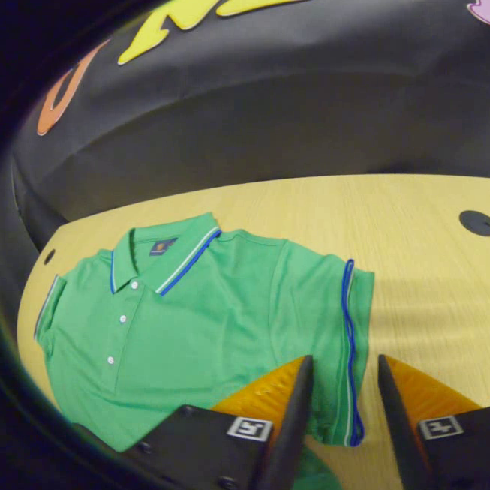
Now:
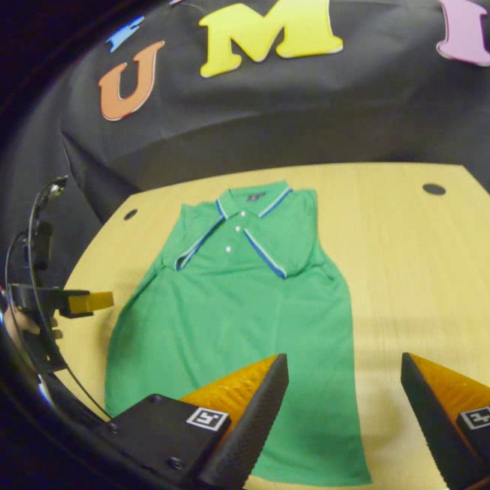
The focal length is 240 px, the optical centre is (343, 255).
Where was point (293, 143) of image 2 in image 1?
[230, 144]
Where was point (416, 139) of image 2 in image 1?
[438, 136]
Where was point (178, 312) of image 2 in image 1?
out of view
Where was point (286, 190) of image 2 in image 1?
[210, 232]
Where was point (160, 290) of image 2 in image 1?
out of view
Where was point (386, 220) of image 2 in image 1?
[416, 312]
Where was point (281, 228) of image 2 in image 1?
[184, 336]
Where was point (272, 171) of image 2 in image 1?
[202, 193]
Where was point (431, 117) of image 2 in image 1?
[461, 101]
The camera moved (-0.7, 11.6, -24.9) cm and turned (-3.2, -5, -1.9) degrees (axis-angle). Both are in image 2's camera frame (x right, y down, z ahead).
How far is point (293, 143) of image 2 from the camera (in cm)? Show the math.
In image 1: (230, 144)
Lens distortion: too large to triangulate
Estimated depth ≈ 54.6 cm
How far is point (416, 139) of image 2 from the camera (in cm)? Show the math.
In image 1: (438, 136)
Lens distortion: too large to triangulate
Estimated depth ≈ 53.7 cm
